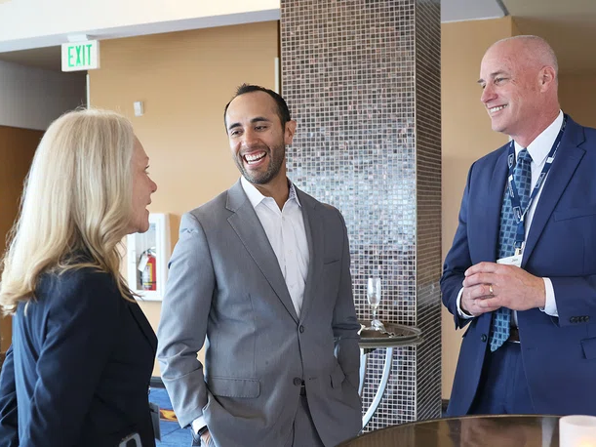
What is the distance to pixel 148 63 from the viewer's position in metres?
7.02

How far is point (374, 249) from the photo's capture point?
3.83 metres

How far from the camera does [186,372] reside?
2138mm

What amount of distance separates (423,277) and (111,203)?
2562 millimetres

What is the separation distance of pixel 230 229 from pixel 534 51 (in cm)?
113

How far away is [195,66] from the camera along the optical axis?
6.84 meters

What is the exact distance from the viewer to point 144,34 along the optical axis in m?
6.78

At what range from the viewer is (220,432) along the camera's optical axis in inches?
83.2

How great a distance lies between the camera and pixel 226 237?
2.23 metres

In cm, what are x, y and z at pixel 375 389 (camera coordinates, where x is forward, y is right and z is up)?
(384, 43, -93)

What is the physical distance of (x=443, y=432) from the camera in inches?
58.7

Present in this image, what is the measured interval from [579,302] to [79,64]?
541 cm

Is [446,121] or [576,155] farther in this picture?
[446,121]

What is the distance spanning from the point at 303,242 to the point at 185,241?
0.41 metres

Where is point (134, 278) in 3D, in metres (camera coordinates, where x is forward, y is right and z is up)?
(7.05, -1.68, -0.56)

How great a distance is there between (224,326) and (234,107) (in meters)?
0.77

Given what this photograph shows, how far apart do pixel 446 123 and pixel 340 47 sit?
2.35 metres

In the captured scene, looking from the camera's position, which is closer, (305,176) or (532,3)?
(305,176)

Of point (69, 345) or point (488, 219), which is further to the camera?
point (488, 219)

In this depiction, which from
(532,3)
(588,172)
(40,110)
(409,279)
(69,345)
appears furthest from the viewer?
(40,110)

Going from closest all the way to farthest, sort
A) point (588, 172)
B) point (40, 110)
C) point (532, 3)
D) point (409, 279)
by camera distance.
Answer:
point (588, 172) < point (409, 279) < point (532, 3) < point (40, 110)

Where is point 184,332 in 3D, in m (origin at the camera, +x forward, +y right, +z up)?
(2.14, -0.35, -0.34)

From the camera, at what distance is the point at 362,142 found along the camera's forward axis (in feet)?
12.6
